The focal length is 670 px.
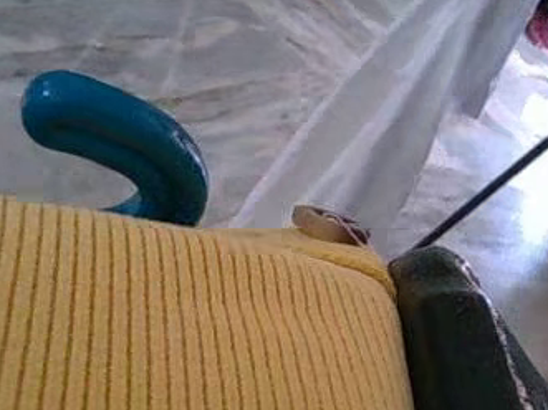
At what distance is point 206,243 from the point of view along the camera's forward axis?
0.214 ft

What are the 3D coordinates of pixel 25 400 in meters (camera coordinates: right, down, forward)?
(-0.023, 0.018, 0.061)

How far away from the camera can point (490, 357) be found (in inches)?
2.57

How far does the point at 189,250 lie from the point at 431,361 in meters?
0.03

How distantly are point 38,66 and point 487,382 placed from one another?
1270 millimetres

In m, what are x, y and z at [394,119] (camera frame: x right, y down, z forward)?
(0.129, -0.090, 0.720)

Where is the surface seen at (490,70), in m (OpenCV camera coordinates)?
(0.235, -0.145, 0.727)

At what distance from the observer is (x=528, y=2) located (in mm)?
673

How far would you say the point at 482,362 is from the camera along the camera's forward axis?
65 millimetres

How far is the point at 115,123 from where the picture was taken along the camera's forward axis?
4.16 inches

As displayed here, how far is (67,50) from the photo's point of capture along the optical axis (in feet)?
4.23

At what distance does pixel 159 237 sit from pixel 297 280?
0.01 m

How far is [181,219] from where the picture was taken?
0.386ft

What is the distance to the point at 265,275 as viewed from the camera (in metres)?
0.07

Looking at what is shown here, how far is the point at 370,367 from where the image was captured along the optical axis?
0.06 meters

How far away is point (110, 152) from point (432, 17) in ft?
1.94

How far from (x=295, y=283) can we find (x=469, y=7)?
0.64m
